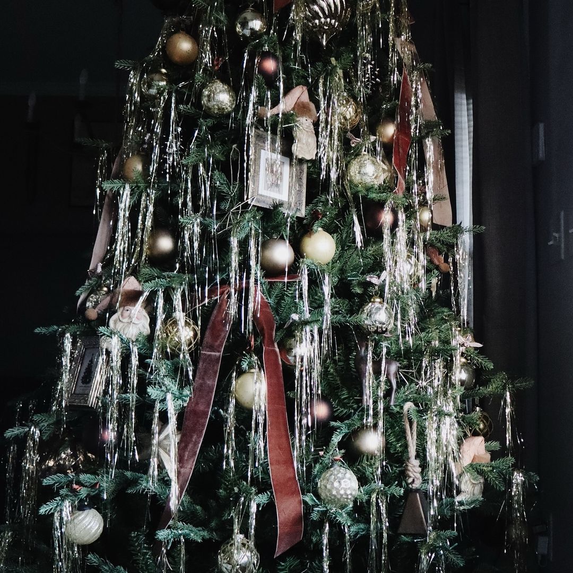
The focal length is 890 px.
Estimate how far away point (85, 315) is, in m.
1.737
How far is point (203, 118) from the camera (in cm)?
173.1
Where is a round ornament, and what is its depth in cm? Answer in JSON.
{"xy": [367, 170], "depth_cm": 172.0}
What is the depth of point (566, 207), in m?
1.926
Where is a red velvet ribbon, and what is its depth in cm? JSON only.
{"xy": [273, 417], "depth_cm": 159.5}
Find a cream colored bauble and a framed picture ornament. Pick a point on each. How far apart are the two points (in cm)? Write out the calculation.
Cream colored bauble: pixel (250, 388), depth ≈ 161.5 cm
Framed picture ornament: pixel (277, 175), depth ≈ 170.2 cm
Gap in the image plane ≈ 39.8 cm
Depth gap = 170.2 − 161.5 = 8.7 cm
Straight-line distance = √(gap in the image plane² + depth gap²) = √(39.8² + 8.7²) = 40.7 cm
